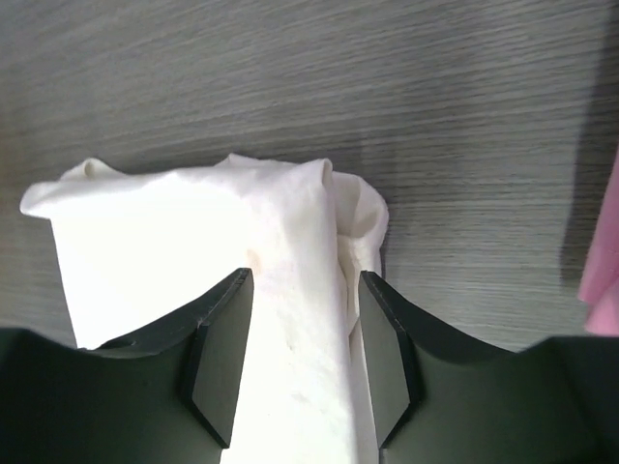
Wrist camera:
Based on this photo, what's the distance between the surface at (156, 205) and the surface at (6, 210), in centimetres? about 23.4 centimetres
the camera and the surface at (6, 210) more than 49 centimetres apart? nope
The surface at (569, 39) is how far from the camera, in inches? about 5.7 inches
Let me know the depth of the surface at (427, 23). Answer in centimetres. about 16.5 centimetres
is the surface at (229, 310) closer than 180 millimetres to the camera yep
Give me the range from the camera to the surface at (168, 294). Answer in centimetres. about 24.2 centimetres
